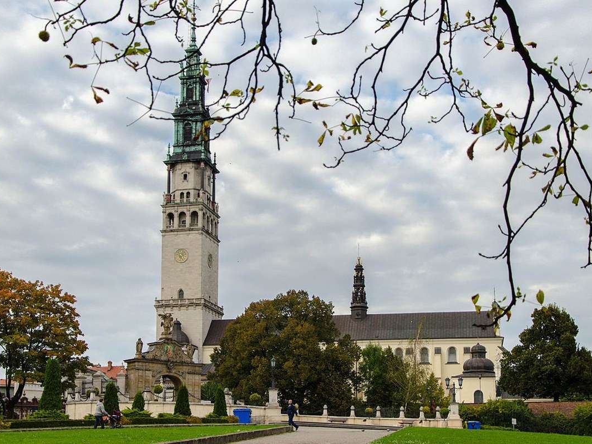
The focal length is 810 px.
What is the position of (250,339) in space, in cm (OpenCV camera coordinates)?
(-341, 878, 6029)

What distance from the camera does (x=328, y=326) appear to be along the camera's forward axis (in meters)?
63.9

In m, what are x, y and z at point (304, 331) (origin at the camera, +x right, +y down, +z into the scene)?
(0.65, 8.01, 59.30)

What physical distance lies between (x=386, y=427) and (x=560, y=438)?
19048mm

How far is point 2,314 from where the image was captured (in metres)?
46.7

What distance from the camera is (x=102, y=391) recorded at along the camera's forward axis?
72.4 metres

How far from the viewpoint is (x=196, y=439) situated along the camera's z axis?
18.5m

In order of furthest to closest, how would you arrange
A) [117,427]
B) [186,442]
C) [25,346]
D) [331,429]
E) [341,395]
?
[341,395], [25,346], [331,429], [117,427], [186,442]

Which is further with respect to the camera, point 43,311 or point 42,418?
point 43,311

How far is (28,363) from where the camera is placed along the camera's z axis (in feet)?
153

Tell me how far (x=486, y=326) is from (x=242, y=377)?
55970 mm

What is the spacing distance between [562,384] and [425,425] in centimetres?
2419

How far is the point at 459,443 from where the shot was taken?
70.3ft

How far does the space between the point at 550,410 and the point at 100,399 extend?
32.1 meters

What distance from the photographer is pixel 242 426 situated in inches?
1330

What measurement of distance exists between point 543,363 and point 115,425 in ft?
142

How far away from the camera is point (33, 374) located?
1794 inches

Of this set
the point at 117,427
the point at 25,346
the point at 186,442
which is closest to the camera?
the point at 186,442

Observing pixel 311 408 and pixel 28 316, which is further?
pixel 311 408

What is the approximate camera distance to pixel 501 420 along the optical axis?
46693 millimetres

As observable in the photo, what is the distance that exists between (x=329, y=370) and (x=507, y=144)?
2161 inches

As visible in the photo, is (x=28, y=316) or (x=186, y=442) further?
(x=28, y=316)

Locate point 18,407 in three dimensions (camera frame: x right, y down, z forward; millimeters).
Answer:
(-18905, 12649, 54633)
